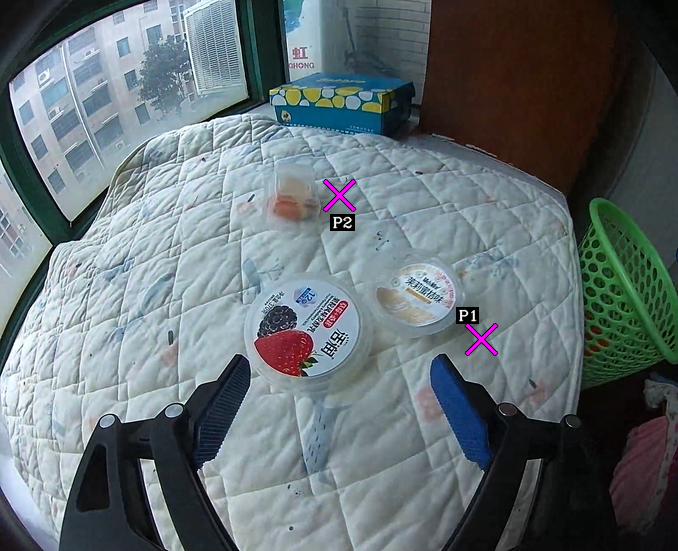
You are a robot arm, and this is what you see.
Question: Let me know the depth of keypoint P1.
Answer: around 18.0 cm

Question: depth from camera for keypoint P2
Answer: around 27.9 cm

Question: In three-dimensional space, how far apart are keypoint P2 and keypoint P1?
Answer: around 20.8 cm

